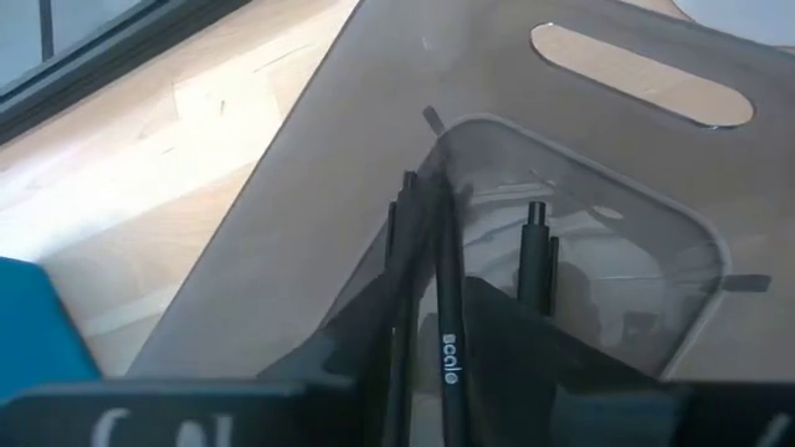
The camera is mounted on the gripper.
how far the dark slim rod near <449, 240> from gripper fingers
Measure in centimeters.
5.4 centimetres away.
